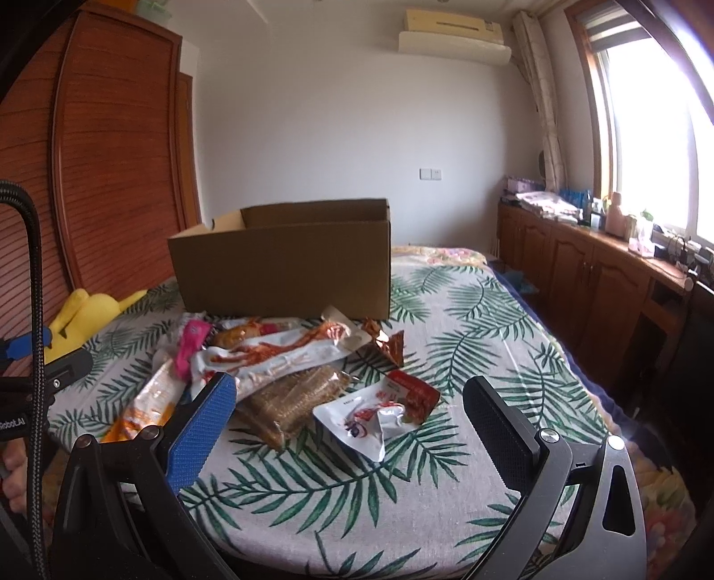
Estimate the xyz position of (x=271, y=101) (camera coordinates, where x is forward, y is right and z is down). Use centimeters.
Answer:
(170.5, -61.3, -152.0)

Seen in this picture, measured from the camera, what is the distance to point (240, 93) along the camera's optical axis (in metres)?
1.664

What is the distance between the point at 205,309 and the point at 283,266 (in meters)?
0.152

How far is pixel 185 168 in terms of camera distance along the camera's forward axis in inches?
69.62

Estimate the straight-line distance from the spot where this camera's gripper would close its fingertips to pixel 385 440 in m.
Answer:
0.092

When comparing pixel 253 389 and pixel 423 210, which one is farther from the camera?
pixel 423 210

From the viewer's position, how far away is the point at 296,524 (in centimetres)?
12.1

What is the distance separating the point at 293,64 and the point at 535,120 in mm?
2024

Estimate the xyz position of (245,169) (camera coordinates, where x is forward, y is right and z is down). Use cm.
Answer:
(195.7, -84.5, -102.8)

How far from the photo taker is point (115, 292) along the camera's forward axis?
2.476ft

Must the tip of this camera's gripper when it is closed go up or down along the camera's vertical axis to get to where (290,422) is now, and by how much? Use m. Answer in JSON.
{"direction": "down", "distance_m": 0.057}

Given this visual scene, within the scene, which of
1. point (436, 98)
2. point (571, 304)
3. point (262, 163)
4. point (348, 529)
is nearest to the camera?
point (348, 529)

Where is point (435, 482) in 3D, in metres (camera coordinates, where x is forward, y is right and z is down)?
(0.144, 0.057, 0.123)

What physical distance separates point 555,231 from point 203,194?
2.641 metres

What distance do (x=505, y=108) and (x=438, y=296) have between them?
2.228m

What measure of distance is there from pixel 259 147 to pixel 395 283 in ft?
6.593

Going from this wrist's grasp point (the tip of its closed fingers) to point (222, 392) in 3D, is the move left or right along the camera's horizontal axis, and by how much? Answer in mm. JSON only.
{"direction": "left", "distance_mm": 50}

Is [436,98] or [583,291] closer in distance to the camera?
[583,291]

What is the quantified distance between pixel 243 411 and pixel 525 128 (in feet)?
8.397

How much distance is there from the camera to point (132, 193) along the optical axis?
0.802 m

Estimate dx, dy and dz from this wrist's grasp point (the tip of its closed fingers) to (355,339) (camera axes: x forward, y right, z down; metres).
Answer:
(0.132, 0.005, 0.005)

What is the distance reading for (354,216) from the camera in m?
0.504

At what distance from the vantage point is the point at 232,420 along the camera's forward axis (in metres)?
0.201

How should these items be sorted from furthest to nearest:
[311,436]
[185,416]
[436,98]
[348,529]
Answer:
[436,98]
[311,436]
[348,529]
[185,416]

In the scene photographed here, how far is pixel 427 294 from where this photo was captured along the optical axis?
1.293 ft

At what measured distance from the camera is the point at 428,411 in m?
0.186

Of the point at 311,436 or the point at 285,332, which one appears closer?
the point at 311,436
